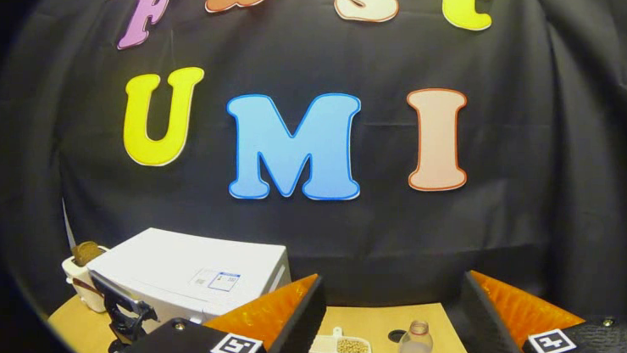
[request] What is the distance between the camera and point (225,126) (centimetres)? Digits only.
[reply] 70.2
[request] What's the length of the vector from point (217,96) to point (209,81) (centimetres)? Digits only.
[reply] 5.6
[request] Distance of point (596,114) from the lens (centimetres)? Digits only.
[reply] 40.6
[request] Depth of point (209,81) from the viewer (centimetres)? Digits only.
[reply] 68.4
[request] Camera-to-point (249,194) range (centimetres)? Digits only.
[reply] 72.4
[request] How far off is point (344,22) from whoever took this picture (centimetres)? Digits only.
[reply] 65.0
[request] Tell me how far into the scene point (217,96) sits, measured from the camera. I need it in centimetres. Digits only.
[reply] 69.1
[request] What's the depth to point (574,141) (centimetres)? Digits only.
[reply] 48.0
